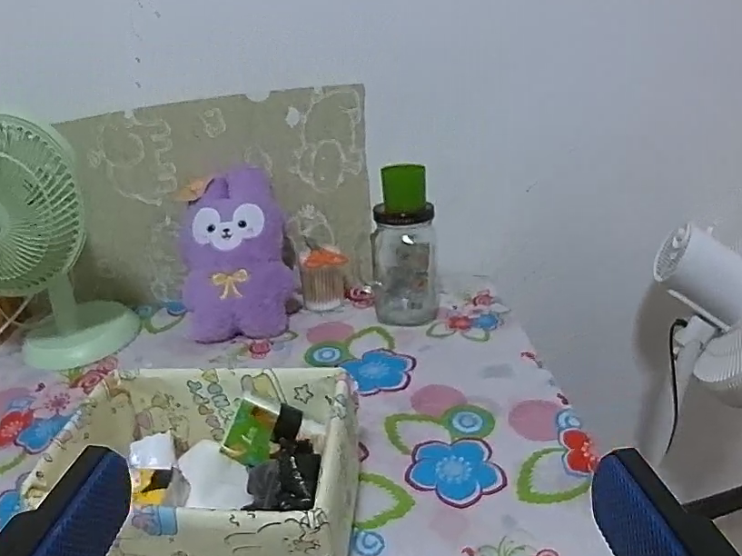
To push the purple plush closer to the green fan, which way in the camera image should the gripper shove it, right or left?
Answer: Left.
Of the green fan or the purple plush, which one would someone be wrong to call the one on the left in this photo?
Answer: The purple plush.
